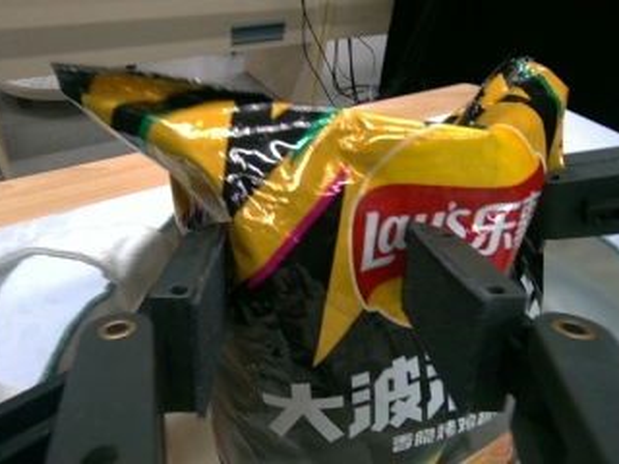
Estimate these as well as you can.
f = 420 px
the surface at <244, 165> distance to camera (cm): 9.0
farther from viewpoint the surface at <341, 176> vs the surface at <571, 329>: surface at <341, 176>
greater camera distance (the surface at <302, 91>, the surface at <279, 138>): surface at <302, 91>
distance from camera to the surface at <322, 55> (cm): 163.3
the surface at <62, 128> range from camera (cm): 151.3
